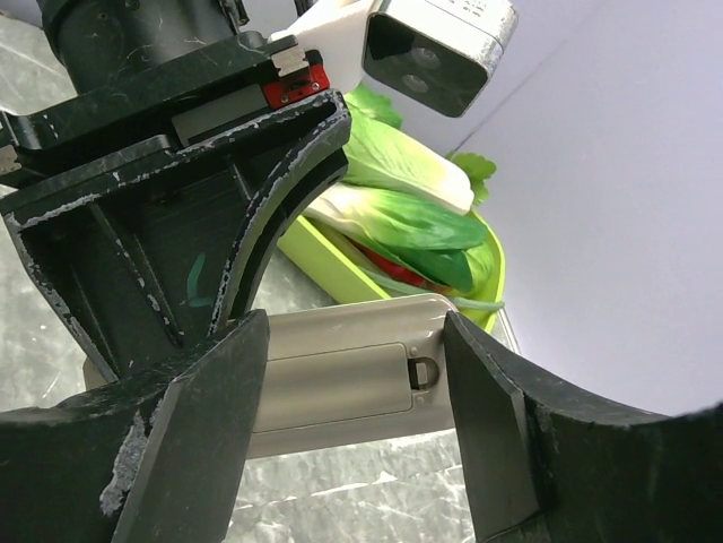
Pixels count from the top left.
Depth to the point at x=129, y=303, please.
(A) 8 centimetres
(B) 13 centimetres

B

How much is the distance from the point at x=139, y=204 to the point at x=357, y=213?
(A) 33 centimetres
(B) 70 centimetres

A

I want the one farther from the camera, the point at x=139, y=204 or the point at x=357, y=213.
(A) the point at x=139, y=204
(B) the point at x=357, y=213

B

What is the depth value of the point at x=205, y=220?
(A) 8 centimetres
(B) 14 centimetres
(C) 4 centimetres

B

